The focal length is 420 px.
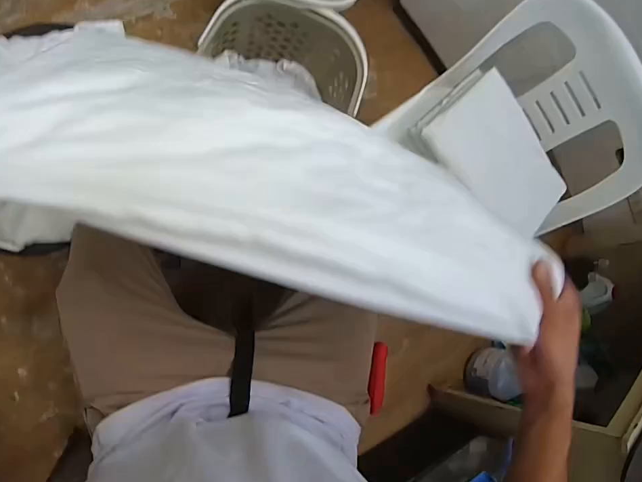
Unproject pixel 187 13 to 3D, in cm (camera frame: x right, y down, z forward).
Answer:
(-36.0, -66.2, 103.7)

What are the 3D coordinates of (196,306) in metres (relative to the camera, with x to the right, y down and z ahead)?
(-0.272, 0.149, 0.894)

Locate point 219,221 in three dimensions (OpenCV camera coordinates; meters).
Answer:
(-0.066, -0.013, 0.265)

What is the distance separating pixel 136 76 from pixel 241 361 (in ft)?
1.17

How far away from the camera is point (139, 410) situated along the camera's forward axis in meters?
0.44

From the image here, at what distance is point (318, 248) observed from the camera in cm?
28.1

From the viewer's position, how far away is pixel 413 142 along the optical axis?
0.66 m

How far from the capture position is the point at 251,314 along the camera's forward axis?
3.203 feet

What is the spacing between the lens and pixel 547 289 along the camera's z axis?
1.109ft

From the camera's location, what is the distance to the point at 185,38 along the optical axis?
102.5 centimetres

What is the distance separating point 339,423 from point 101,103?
47.0 cm

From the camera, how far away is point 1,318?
0.82 m

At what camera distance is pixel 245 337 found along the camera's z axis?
532mm

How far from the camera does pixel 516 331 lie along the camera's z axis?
323 millimetres
